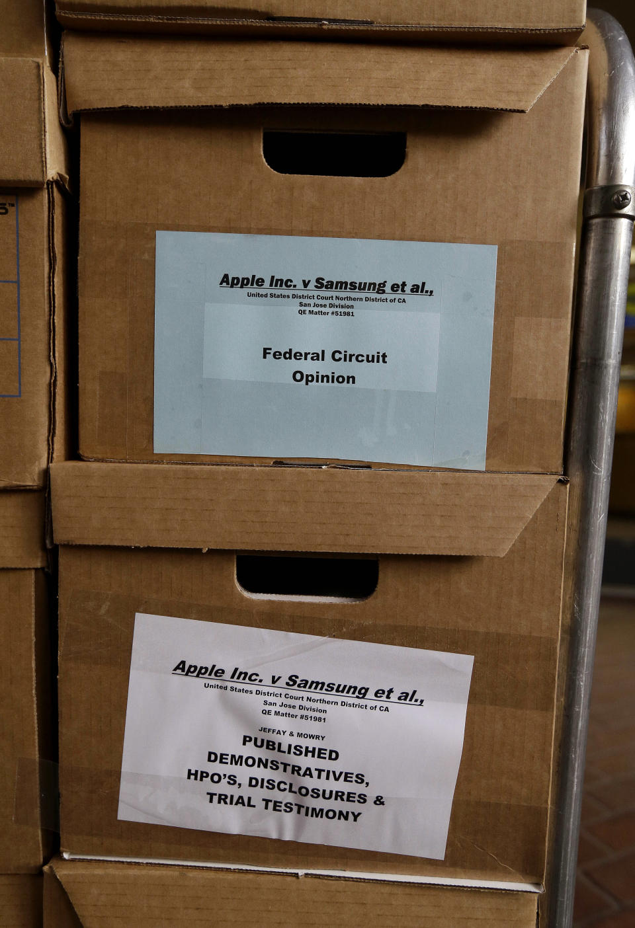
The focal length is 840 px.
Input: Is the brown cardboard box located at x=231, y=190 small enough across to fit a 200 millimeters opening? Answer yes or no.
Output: No
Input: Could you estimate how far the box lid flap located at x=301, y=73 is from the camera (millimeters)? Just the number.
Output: 515
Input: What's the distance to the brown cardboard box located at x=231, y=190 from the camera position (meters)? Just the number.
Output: 0.535
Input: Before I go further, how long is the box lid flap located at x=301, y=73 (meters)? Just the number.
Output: 0.304
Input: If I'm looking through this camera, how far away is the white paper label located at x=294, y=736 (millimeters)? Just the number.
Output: 546
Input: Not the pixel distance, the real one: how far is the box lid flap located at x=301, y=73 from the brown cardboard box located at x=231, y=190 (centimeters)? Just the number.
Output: 8.1
